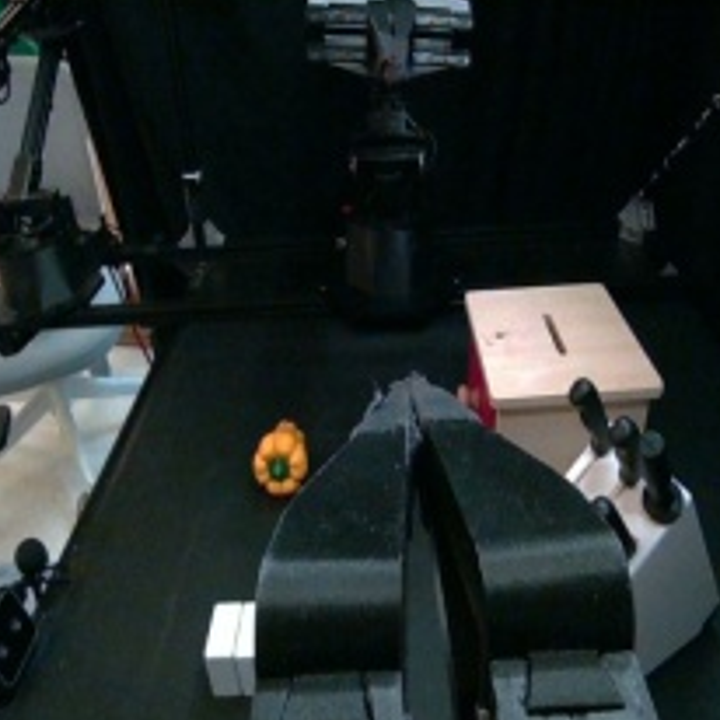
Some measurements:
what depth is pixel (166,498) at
about 57.3 cm
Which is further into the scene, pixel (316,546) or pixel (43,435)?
pixel (43,435)
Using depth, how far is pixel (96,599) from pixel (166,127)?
about 68.4 cm
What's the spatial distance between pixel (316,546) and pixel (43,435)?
about 183.8 cm
